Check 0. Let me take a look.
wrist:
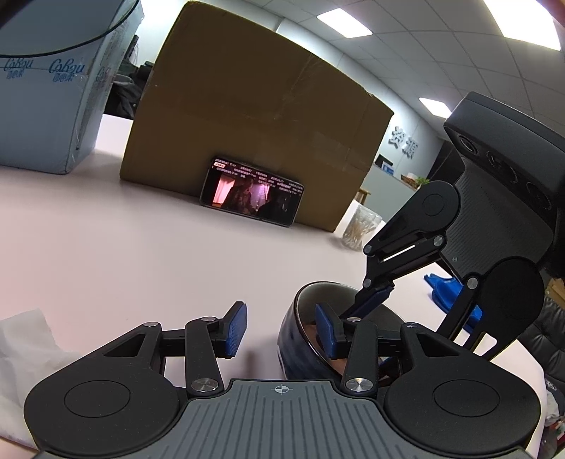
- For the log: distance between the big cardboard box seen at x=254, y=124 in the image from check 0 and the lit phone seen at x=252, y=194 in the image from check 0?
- 11.4 cm
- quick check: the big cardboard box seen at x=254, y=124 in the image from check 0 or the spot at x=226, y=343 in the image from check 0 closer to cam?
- the spot at x=226, y=343 in the image from check 0
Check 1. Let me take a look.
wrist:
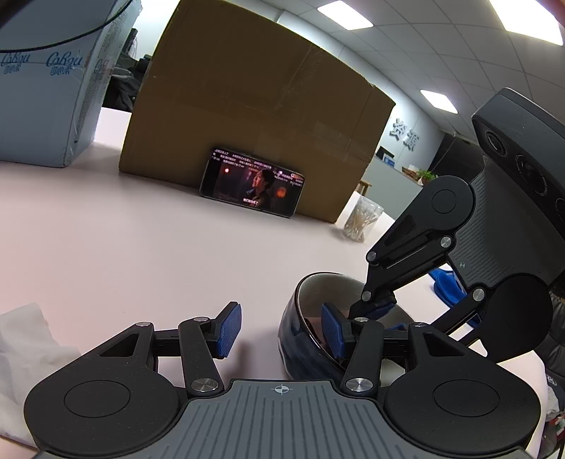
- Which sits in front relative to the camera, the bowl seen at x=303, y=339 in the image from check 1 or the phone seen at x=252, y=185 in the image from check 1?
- the bowl
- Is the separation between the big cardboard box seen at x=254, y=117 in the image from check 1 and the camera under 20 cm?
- nope
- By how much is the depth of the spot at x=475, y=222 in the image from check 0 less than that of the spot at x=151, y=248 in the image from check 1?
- 9.4 cm
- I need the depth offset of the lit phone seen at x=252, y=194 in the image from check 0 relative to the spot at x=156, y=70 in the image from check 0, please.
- 14.6 cm
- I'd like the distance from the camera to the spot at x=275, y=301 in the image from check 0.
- 25.9 cm
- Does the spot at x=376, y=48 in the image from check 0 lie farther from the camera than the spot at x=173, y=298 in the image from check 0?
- yep
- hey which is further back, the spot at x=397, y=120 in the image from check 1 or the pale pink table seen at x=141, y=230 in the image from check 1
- the spot at x=397, y=120 in the image from check 1
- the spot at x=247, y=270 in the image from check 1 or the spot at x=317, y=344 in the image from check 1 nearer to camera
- the spot at x=317, y=344 in the image from check 1
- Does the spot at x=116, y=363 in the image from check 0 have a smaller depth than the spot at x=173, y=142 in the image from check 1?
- yep
